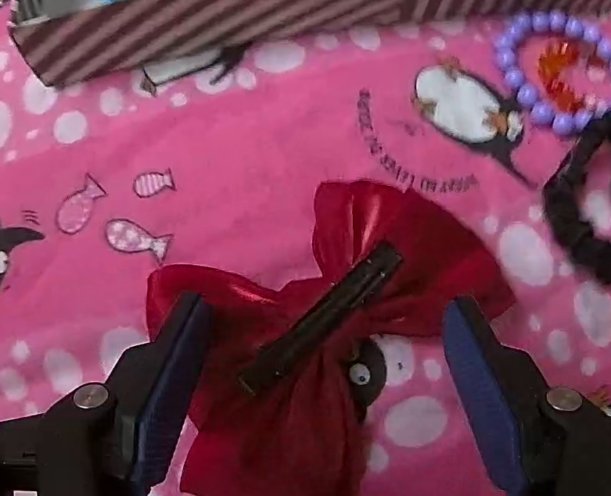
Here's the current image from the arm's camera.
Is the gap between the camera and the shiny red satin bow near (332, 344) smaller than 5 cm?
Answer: no
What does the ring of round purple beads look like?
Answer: A beaded bracelet
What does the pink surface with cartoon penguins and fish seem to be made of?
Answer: Printed fabric
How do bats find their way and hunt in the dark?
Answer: Many bats use echolocation, making high-pitched calls and listening for the echoes.
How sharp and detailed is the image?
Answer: It is somewhat soft and grainy, with fine details blurred.
